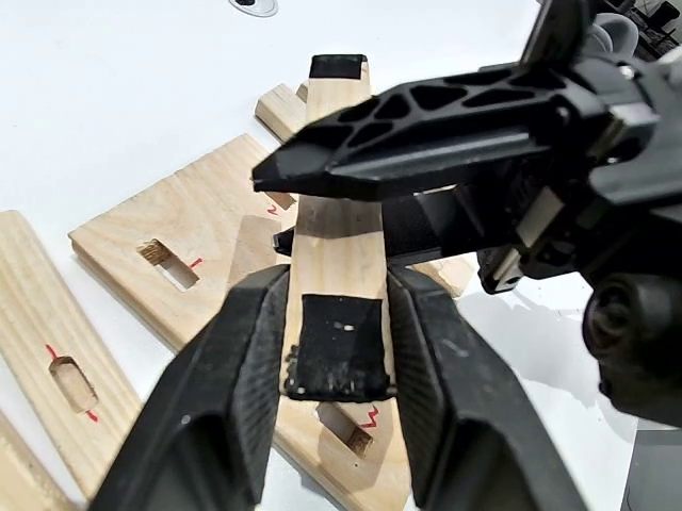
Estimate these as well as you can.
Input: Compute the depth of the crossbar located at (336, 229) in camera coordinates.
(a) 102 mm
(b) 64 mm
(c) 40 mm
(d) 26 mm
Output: (a)
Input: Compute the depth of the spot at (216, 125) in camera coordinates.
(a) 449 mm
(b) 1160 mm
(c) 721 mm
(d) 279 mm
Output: (d)
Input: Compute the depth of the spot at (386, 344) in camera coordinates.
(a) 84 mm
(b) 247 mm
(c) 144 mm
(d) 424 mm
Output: (a)
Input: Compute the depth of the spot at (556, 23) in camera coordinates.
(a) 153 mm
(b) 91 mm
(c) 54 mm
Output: (b)
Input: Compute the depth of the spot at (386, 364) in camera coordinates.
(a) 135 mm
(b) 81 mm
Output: (b)
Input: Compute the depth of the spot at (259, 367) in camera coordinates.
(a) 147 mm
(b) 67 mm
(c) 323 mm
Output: (b)
